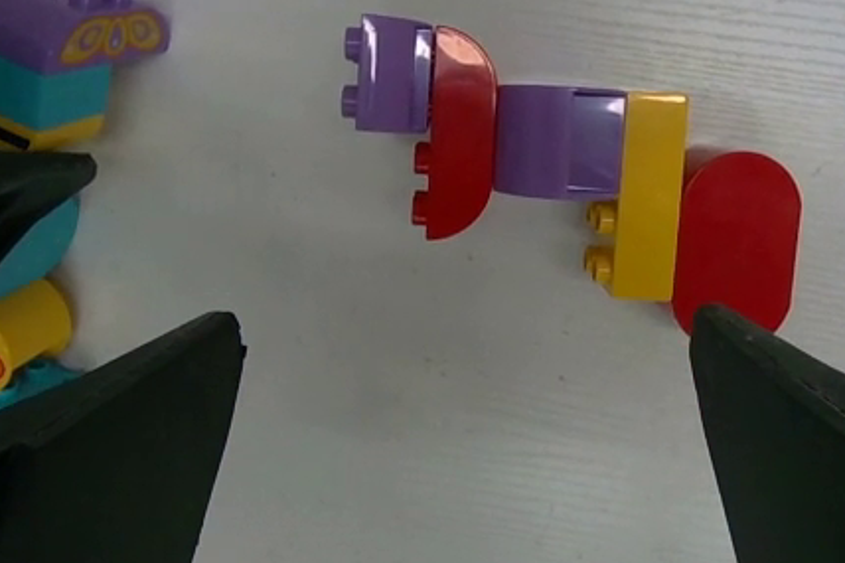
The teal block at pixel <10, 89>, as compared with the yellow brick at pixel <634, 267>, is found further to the left in the image.
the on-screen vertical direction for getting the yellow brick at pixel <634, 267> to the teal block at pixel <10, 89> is up
